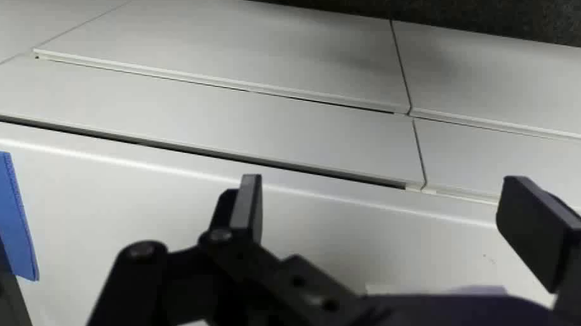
Is it the spot at pixel (275, 239) or the spot at pixel (518, 66) that's farther from the camera? Use a full sentence.
Checking the spot at pixel (275, 239) against the spot at pixel (518, 66), the farther from the camera turns out to be the spot at pixel (518, 66).

Please determine whether the spot at pixel (50, 154) is closer to the camera than the spot at pixel (203, 304). True or false?
false

Estimate depth: the spot at pixel (336, 216). No need to be exact. Use a full sentence.
Measured from the camera, the spot at pixel (336, 216) is 452 mm away.

How distant is the spot at pixel (405, 16) from the spot at pixel (133, 193)? No need to be exact. Use a full sentence.
The spot at pixel (405, 16) lies at a distance from the spot at pixel (133, 193) of about 913 mm.

Tell me the distance between the camera and the spot at pixel (133, 193). No need to be exact. Use a full sentence.
The spot at pixel (133, 193) is at a depth of 477 mm.

From where this photo was taken, how far away is the spot at pixel (405, 16)? No need to be exact. Use a full sentence.
The distance from the camera to the spot at pixel (405, 16) comes out to 1159 mm.

